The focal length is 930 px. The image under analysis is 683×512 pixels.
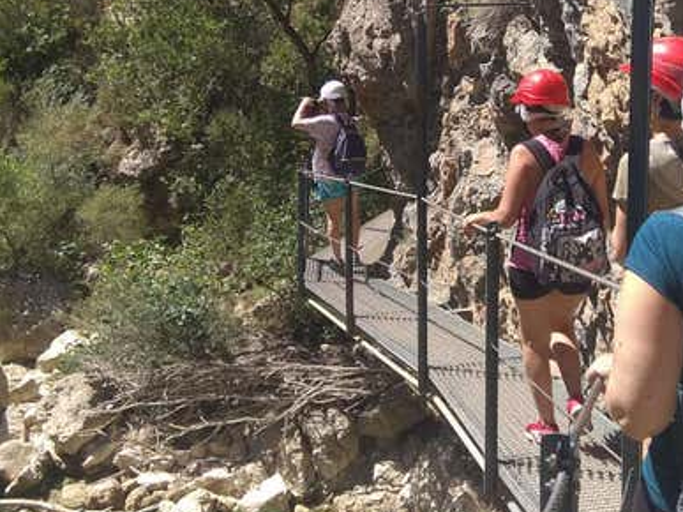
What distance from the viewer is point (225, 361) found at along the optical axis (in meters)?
9.83

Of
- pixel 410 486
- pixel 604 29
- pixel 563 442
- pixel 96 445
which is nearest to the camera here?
pixel 563 442

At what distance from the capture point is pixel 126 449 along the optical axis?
375 inches

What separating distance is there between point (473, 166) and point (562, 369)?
4.44m

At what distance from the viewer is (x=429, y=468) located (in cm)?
797

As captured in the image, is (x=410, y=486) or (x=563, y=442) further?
(x=410, y=486)

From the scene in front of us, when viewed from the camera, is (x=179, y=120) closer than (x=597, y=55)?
No

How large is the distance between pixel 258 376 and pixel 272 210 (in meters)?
2.72

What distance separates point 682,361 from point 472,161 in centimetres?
710

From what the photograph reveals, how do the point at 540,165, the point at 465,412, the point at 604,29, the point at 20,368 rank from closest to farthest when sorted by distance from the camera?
the point at 540,165 → the point at 465,412 → the point at 604,29 → the point at 20,368

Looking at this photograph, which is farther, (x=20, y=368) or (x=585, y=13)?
(x=20, y=368)

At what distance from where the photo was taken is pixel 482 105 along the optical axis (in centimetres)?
848

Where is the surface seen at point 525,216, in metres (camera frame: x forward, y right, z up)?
(3.63, 0.73, 0.16)

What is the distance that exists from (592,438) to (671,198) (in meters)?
1.45

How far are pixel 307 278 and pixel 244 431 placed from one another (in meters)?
1.97

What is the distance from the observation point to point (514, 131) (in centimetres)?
780

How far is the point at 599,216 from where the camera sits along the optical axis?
3580 millimetres

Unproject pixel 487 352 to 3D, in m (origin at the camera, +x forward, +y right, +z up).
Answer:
(4.02, 0.64, -0.42)

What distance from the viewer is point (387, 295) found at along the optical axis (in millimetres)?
7755

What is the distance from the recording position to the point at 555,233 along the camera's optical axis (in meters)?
3.57

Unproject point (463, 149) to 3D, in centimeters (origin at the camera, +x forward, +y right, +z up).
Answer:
(859, 114, 100)

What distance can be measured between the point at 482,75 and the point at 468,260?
1.72 m

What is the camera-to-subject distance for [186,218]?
13.4 metres
